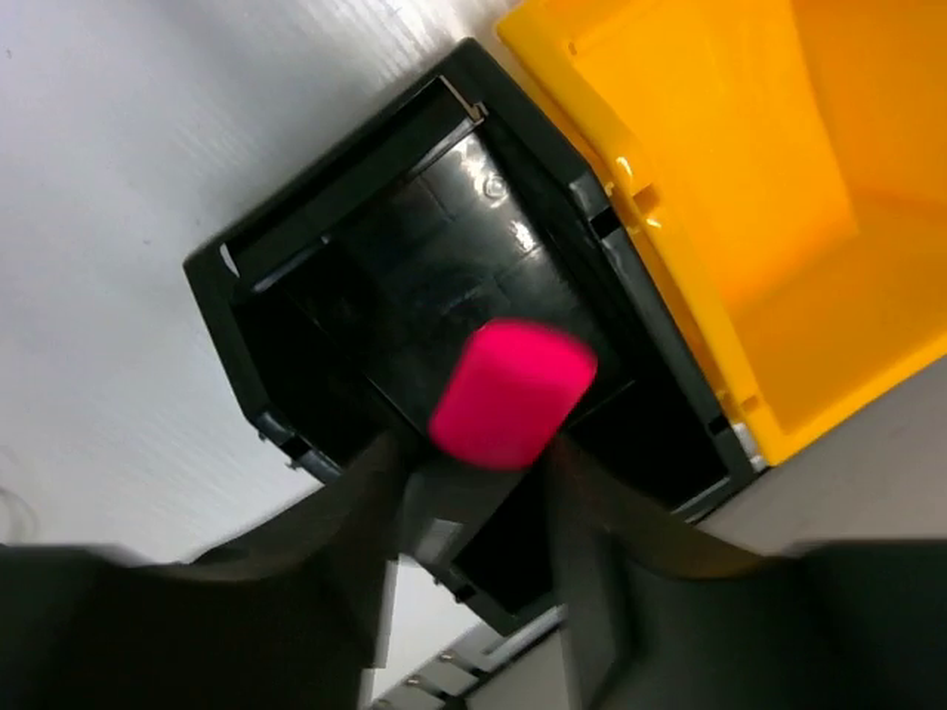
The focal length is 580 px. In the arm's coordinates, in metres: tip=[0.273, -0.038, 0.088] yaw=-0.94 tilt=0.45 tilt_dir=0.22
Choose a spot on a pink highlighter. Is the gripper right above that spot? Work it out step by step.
Pink highlighter: pixel (521, 376)
Spot straight below the gripper: (473, 446)
Gap right in the image ≈ 0.008 m
Gap up in the image ≈ 0.028 m
Image right, in the arm's axes = (cos(yaw), sin(yaw)) = (cos(-0.94), sin(-0.94)) = (0.590, -0.808)
Image up, in the arm's axes = (-sin(yaw), cos(yaw)) = (0.808, 0.590)
Move = gap right · image right + gap up · image up = 0.008 · (0.590, -0.808) + 0.028 · (0.808, 0.590) = (0.027, 0.010) m
Target = tip + move = (0.273, -0.038) + (0.027, 0.010) = (0.300, -0.028) m
Distance to move = √(0.027² + 0.010²) = 0.029 m
Lined up (within 0.02 m)? 0.029 ≥ 0.02, so no
